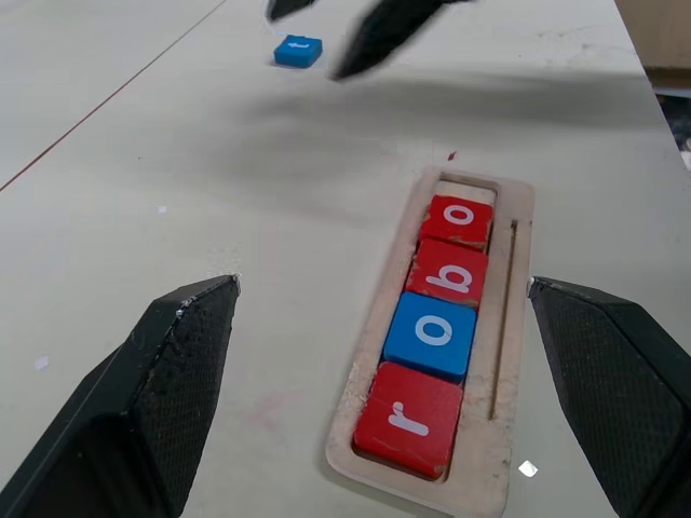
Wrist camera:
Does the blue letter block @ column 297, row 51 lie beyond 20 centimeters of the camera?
yes
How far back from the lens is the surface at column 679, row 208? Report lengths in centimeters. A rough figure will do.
22 centimeters
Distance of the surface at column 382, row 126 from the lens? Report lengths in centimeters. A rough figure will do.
28 centimeters
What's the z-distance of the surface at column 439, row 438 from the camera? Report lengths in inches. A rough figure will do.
6 inches
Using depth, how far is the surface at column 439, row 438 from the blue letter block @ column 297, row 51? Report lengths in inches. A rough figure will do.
12 inches
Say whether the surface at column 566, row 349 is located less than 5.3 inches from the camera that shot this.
yes
